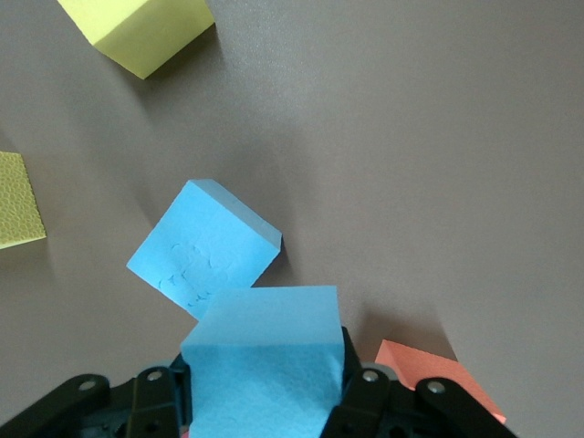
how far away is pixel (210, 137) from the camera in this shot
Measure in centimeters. 24.0cm.
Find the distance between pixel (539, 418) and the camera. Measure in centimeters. 26.6cm.
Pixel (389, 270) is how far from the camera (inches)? 9.9in.
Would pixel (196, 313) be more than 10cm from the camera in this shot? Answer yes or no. Yes.
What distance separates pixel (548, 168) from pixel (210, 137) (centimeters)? 23.5cm.
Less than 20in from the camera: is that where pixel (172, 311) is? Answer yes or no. Yes.
